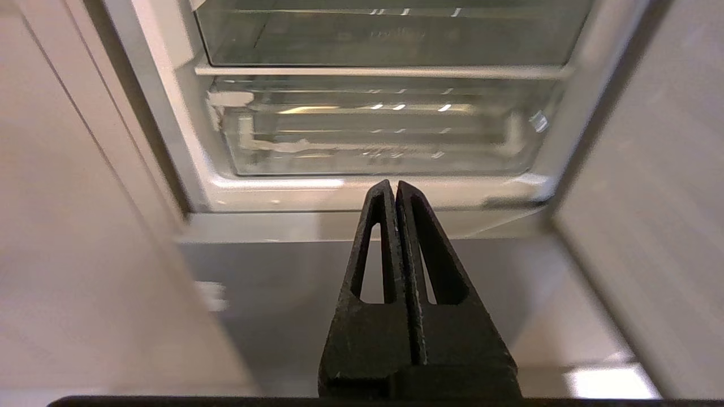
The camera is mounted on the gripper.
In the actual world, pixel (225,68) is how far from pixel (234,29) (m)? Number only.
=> 0.046
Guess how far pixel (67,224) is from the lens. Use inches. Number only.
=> 20.9
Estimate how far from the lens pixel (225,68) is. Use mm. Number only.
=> 418
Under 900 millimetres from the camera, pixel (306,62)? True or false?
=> true
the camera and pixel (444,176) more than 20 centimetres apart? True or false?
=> true
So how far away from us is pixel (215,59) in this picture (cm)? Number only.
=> 41.3
